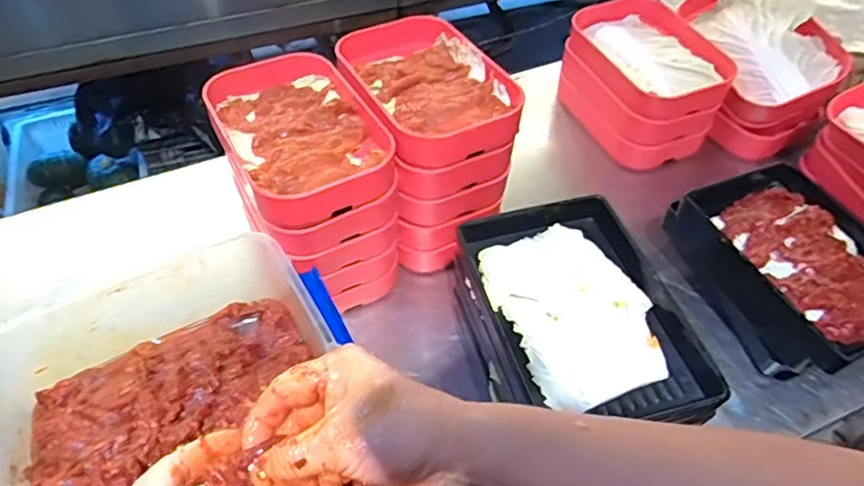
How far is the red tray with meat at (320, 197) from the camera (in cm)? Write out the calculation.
Edges: (261, 60), (330, 218)
Actual size ≈ 15.1 cm
Size in pixels = √((330 - 261)² + (218 - 60)²) = 172 px
Focal length ≈ 590 px
Depth = focal length × actual size / size in pixels = 590 × 15.1 / 172 = 51.8 cm
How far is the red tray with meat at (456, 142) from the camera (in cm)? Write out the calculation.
Edges: (390, 22), (480, 153)
Actual size ≈ 14.8 cm
Size in pixels = √((480 - 390)² + (153 - 22)²) = 159 px
Depth = focal length × actual size / size in pixels = 590 × 14.8 / 159 = 54.9 cm
